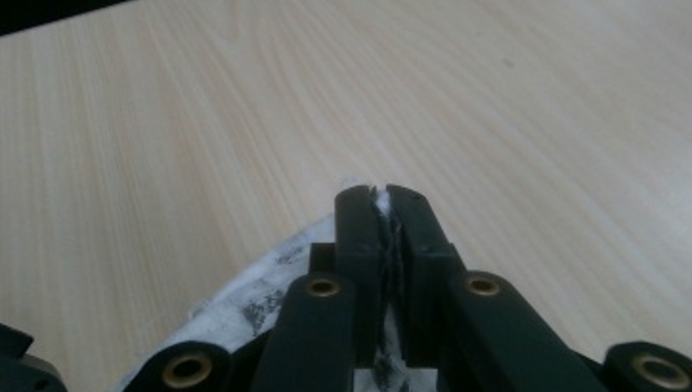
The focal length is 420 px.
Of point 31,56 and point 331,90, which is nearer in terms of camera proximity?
point 331,90

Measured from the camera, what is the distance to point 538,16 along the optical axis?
29.3 centimetres

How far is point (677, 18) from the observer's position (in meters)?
0.289

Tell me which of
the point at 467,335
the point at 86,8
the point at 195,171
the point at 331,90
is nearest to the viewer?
the point at 467,335

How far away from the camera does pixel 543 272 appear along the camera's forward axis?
19.4cm

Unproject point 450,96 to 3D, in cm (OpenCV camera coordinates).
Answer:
(6.3, -6.1, 25.4)

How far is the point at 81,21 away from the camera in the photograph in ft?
0.983

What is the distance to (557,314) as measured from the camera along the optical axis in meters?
0.184

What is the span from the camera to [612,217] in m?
0.209

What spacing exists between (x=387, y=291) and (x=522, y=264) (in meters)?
0.133

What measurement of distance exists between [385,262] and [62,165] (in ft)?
0.739

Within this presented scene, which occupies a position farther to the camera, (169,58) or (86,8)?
(86,8)

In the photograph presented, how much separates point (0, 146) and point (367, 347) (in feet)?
0.888

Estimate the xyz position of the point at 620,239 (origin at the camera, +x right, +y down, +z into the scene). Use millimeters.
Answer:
(133, 21, 202)

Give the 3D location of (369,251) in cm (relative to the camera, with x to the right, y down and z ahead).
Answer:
(0.4, 1.0, 7.8)

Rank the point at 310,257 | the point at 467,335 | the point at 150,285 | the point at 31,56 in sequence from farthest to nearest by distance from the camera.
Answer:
the point at 31,56 > the point at 150,285 > the point at 310,257 > the point at 467,335

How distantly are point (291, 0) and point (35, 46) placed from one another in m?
0.185

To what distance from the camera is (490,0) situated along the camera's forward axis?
0.994 feet

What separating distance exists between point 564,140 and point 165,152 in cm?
22.6

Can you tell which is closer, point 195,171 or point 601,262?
point 601,262

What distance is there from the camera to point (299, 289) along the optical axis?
0.069 metres

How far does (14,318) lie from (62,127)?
11.7 centimetres

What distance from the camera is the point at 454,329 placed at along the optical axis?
67 millimetres
